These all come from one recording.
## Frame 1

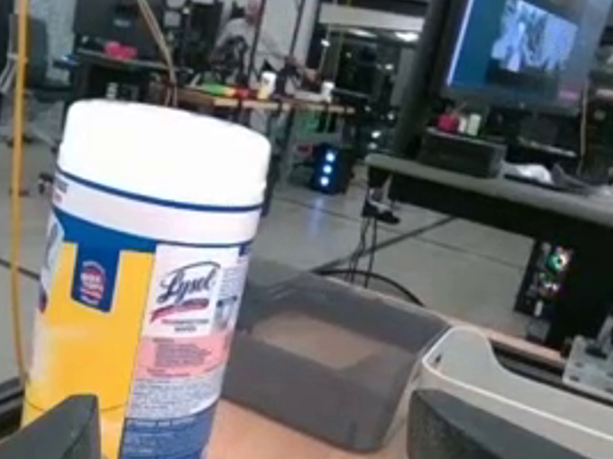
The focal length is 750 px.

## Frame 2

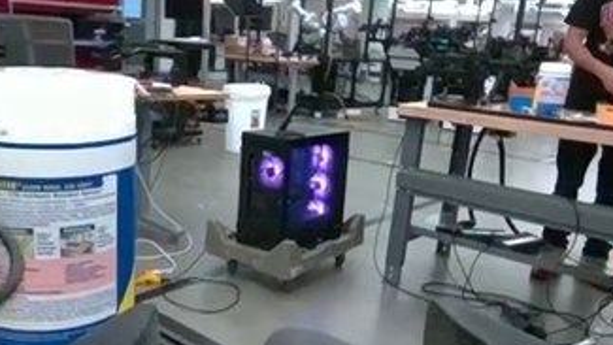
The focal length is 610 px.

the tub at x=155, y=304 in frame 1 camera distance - 34.3 cm
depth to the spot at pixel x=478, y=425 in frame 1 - 9.4 cm
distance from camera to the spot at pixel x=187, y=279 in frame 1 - 34.7 cm
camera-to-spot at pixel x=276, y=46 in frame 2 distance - 516.3 cm
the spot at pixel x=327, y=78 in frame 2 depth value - 512.7 cm
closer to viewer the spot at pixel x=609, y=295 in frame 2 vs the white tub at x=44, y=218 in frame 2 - The white tub at x=44, y=218 in frame 2
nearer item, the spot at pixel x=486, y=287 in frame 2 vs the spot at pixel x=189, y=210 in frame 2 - The spot at pixel x=486, y=287 in frame 2
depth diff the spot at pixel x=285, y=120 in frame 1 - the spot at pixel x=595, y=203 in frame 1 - 373.5 cm
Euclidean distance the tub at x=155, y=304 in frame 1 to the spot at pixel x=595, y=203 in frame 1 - 96.1 cm
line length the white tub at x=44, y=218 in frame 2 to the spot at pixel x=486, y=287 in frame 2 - 291.1 cm
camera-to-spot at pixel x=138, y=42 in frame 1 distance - 485.2 cm
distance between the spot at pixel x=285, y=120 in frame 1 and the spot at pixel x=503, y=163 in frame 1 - 364.2 cm
